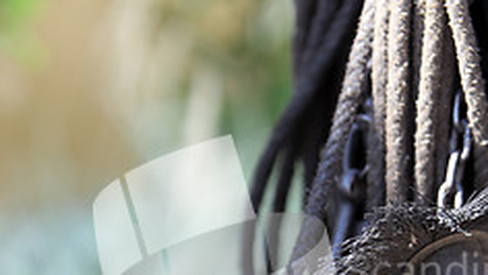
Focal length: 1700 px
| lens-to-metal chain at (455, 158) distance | 110 cm. |
